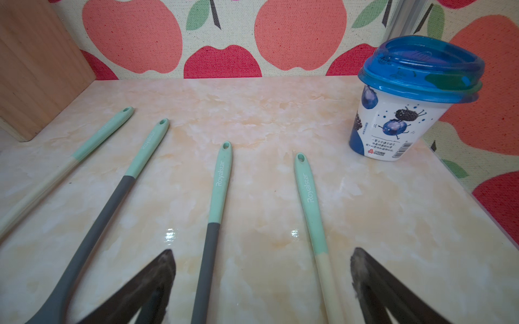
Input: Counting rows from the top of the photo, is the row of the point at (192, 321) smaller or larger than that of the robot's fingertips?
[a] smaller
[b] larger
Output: [b] larger
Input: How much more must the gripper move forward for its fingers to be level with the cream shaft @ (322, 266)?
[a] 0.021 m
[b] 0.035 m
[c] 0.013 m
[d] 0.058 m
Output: [b] 0.035 m
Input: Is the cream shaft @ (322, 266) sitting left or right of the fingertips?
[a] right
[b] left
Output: [a] right
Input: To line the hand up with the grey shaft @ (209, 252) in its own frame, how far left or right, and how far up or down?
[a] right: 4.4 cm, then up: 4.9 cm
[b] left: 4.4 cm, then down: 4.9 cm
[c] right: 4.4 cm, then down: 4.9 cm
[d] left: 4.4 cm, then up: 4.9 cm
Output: [b] left: 4.4 cm, then down: 4.9 cm
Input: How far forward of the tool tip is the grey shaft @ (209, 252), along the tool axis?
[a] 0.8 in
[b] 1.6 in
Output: [b] 1.6 in
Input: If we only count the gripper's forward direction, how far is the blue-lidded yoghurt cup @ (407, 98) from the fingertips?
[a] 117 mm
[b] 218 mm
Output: [a] 117 mm
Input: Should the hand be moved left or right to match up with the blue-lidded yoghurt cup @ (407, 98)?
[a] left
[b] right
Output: [b] right
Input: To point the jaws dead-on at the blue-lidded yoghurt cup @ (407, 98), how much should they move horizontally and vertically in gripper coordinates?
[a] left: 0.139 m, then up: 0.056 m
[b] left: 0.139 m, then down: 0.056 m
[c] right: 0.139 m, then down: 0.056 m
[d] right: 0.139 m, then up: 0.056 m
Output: [d] right: 0.139 m, then up: 0.056 m
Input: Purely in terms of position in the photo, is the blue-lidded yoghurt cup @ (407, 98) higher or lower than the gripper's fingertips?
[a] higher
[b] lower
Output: [a] higher
